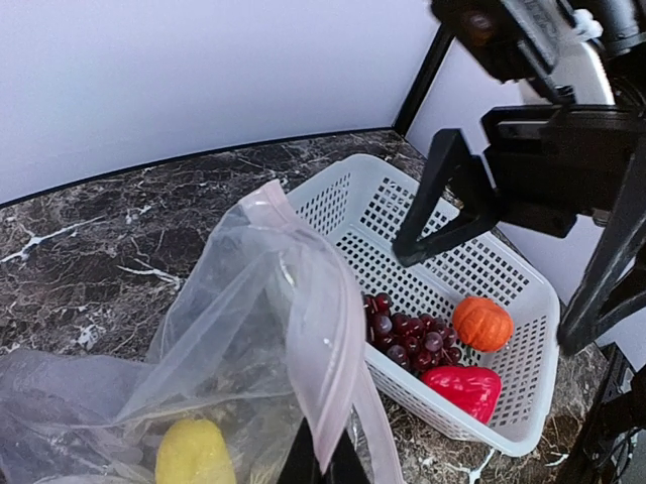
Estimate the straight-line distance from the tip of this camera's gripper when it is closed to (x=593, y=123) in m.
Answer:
0.152

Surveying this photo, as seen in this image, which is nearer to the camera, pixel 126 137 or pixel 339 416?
pixel 339 416

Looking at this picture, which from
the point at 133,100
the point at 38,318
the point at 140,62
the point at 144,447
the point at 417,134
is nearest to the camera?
the point at 144,447

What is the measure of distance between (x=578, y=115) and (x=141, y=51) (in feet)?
1.570

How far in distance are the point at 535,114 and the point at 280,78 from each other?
490mm

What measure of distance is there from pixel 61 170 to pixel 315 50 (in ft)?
1.507

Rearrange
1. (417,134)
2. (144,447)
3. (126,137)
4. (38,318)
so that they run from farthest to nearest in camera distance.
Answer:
(417,134)
(126,137)
(38,318)
(144,447)

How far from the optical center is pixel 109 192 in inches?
16.92

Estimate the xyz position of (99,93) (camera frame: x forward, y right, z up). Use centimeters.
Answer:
(37.9, -29.3, 20.5)

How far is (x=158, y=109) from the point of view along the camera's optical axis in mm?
457

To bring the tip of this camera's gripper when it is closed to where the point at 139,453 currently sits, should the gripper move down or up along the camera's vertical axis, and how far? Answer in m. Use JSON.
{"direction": "down", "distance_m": 0.133}

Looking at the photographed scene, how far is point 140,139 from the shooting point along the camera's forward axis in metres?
0.475

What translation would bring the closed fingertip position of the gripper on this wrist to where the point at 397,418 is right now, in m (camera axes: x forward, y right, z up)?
(0.243, 0.087, -0.136)

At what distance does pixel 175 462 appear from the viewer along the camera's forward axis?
0.658 ft

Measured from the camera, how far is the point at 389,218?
1.579 ft

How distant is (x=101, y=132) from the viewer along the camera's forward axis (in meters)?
0.422

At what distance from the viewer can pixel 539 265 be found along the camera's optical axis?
2.083 feet

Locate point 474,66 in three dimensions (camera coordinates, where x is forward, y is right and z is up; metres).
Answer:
(0.640, 0.354, 0.391)

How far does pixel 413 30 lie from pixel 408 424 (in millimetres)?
713

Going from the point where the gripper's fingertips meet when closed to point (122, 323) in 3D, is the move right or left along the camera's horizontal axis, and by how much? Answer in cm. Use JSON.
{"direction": "left", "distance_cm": 20.6}

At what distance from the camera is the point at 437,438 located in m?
0.329

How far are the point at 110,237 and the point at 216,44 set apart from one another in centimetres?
30.8

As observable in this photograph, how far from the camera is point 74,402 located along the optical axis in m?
0.250

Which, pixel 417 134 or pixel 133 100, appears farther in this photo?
pixel 417 134

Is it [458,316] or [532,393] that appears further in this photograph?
[458,316]

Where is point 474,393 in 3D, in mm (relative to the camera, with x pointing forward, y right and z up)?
(301, 162, -151)
